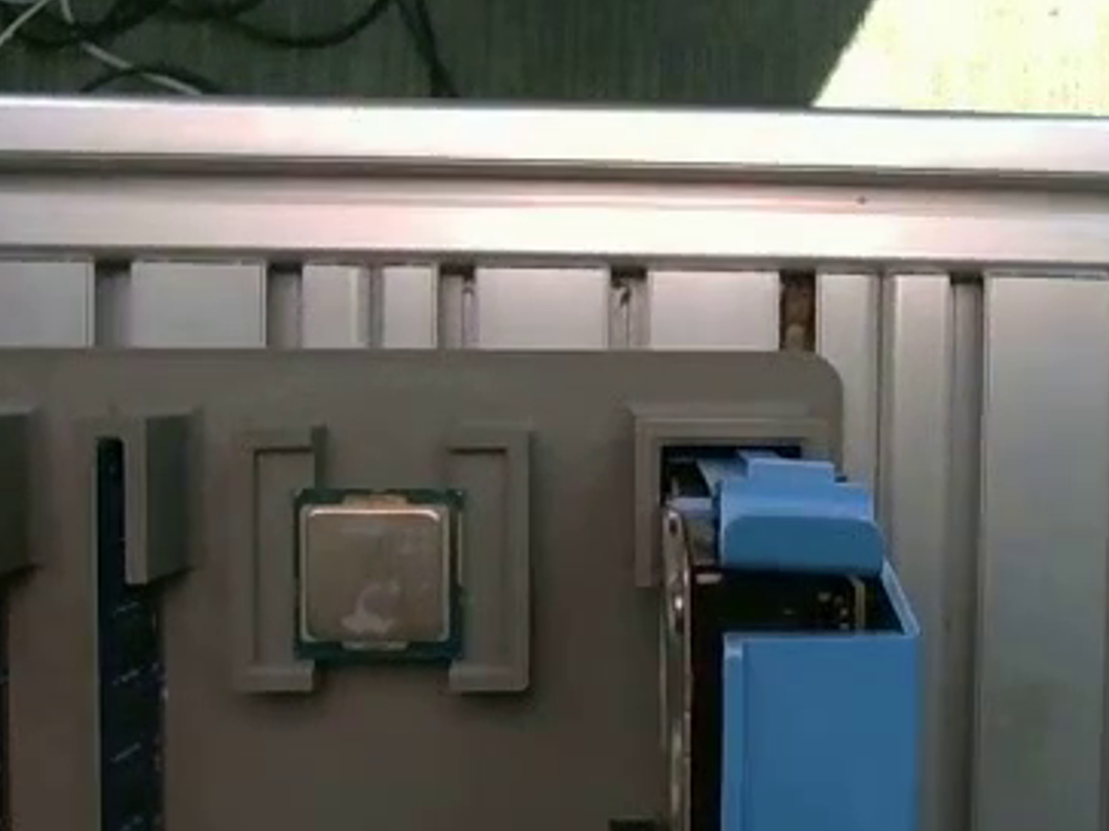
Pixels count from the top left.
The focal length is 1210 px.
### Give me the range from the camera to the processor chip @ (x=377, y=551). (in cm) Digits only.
26.2

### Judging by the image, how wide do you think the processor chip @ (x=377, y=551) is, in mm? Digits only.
34

